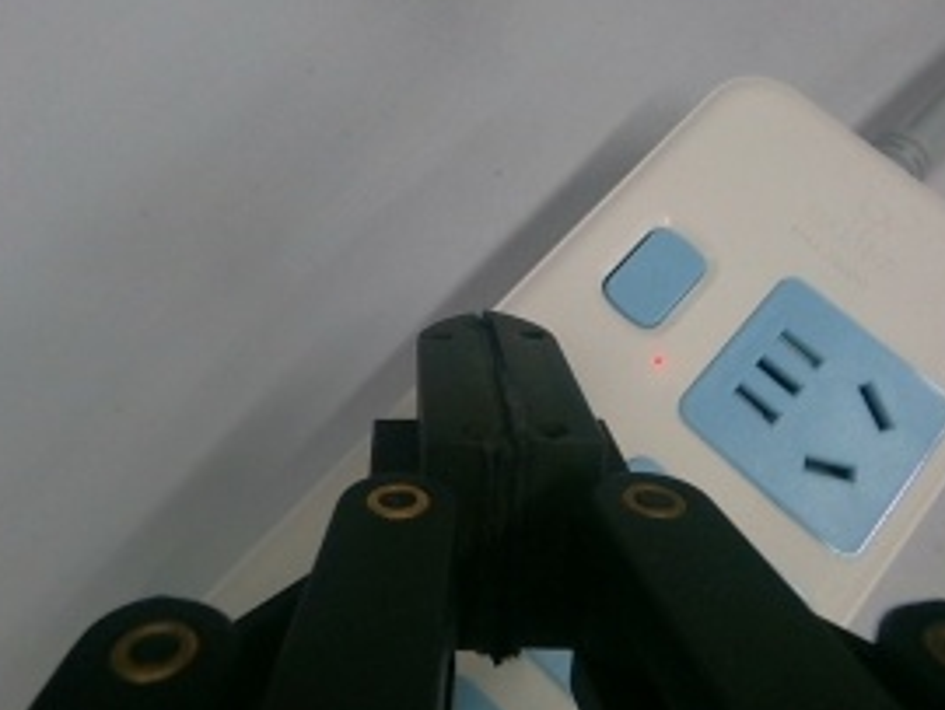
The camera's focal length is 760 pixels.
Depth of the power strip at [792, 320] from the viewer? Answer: 13 cm
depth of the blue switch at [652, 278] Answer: 13 cm
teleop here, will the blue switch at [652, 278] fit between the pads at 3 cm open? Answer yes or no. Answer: Yes
